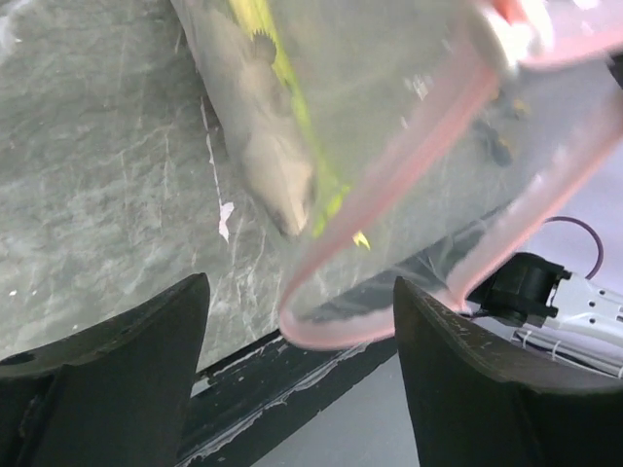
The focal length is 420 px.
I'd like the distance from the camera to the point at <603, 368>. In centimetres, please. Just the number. 63.9
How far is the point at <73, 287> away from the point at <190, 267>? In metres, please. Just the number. 0.083
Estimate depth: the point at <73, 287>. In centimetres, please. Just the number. 27.9
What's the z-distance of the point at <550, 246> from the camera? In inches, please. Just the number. 30.4
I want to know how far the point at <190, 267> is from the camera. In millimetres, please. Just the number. 333
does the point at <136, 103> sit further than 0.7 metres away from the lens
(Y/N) N
